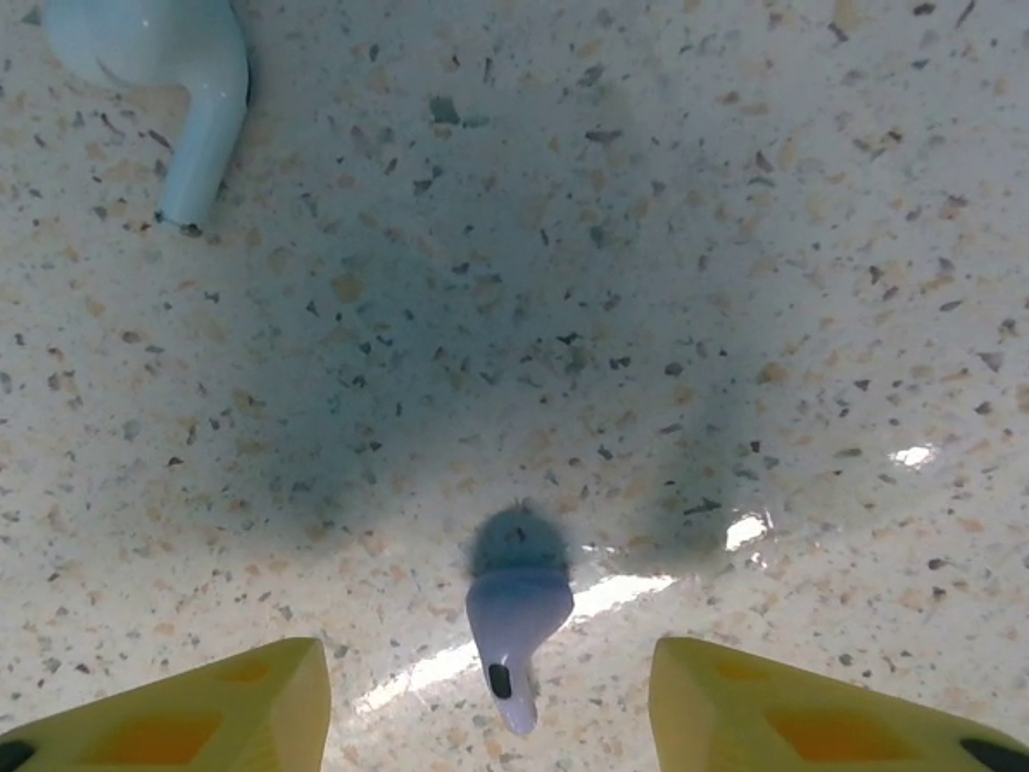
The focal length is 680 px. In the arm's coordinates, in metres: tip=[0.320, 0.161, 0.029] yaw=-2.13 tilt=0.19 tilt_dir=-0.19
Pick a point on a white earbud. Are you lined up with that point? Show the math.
White earbud: at (168, 71)
Going straight down, the gripper lands at: (492, 641)
Error right in the picture ≈ -0.039 m
Error up in the picture ≈ 0.079 m
Picture right, in the arm's axes = (cos(yaw), sin(yaw)) = (cos(-2.13), sin(-2.13)) = (-0.531, -0.848)
Picture up, in the arm's axes = (-sin(yaw), cos(yaw)) = (0.848, -0.531)
Move = error right * picture right + error up * picture up = -0.039 * (-0.531, -0.848) + 0.079 * (0.848, -0.531) = (0.088, -0.009) m
Target = tip + move = (0.320, 0.161) + (0.088, -0.009) = (0.408, 0.152) m
Length of the move = sqrt(0.088^2 + (-0.009)^2) = 0.088 m
Lined up (within 0.02 m)? 0.088 >= 0.02, so no
